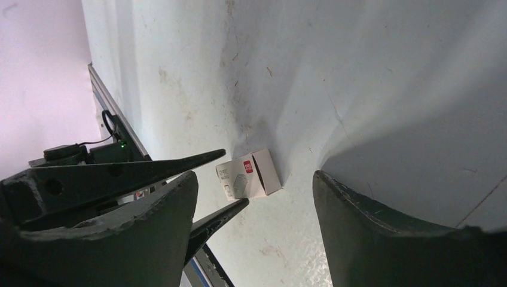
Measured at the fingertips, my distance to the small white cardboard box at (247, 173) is 3.0 centimeters.
